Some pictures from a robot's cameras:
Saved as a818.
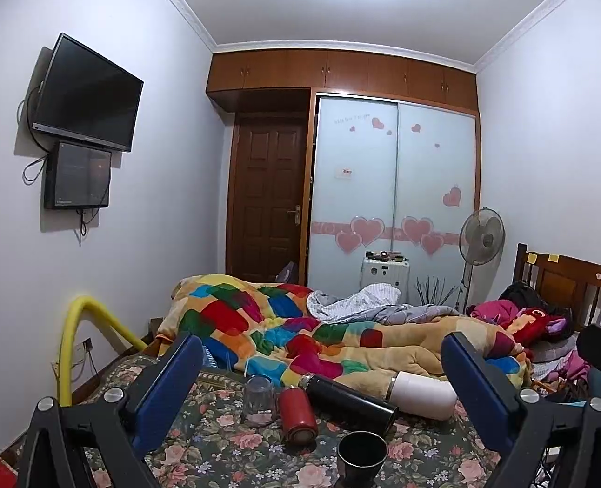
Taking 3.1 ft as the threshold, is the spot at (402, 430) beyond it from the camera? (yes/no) no
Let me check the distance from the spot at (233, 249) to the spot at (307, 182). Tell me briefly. My estimate is 4.2 ft.
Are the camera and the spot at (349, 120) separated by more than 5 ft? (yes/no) yes
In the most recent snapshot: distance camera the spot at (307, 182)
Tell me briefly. 7.7 ft or so.
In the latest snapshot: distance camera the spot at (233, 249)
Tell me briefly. The depth is 10.3 ft.
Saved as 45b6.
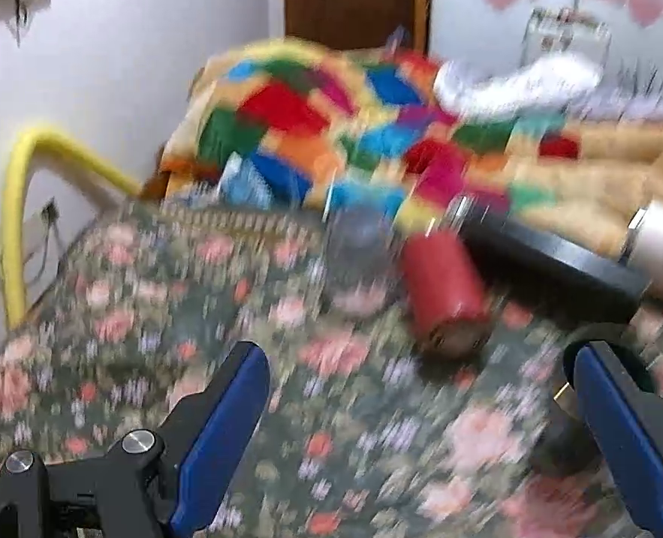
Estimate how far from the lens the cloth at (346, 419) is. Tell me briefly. It's roughly 1.1 ft from the lens.
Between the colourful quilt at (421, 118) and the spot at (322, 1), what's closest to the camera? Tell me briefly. the colourful quilt at (421, 118)
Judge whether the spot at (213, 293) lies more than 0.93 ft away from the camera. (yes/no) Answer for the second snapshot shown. yes
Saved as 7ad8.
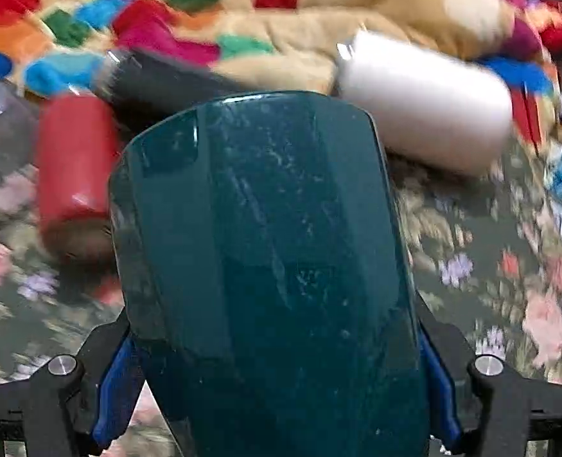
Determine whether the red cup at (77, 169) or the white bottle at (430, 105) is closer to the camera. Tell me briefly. The red cup is the nearer one.
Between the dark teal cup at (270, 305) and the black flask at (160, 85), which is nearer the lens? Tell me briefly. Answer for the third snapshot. the dark teal cup
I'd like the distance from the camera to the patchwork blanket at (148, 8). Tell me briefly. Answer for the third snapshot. 1.8 ft from the camera.
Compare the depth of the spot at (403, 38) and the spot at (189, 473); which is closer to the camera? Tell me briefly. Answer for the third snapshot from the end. The closer one is the spot at (189, 473).
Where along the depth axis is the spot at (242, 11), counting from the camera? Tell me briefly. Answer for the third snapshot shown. About 2.1 ft from the camera.
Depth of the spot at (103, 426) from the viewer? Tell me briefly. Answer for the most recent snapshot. Roughly 0.2 ft.
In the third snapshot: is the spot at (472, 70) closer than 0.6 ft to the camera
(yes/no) no
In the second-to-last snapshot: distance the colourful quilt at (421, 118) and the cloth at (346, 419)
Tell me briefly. Close to 2.4 ft.
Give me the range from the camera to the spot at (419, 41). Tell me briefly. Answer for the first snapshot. About 6.1 ft from the camera.
